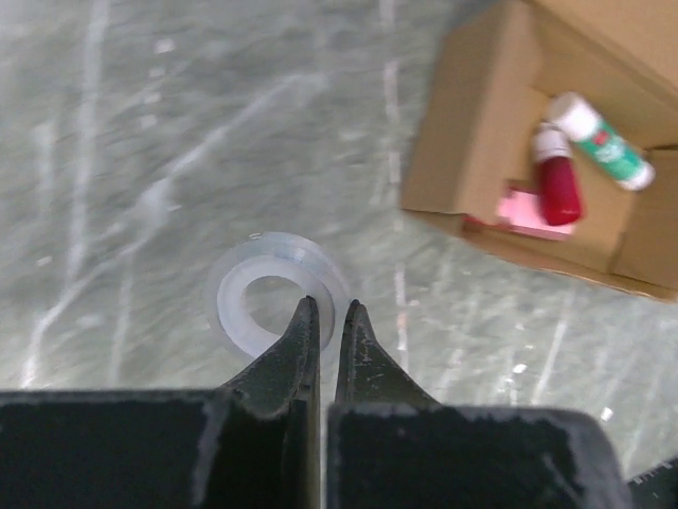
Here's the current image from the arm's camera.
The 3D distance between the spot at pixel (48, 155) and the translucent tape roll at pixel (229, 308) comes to ninety-one millimetres.
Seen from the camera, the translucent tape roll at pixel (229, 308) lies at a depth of one hundred sixty-one millimetres.
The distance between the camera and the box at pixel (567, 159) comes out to two hundred forty-three millimetres.
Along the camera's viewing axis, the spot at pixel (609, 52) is two hundred six millimetres out.
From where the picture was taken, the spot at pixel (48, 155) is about one hundred seventy-five millimetres away.
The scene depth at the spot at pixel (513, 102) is one hundred ninety-four millimetres.
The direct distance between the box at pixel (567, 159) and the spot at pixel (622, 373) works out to one hundred eighty-nine millimetres.
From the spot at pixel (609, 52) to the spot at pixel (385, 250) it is one hundred forty-one millimetres.
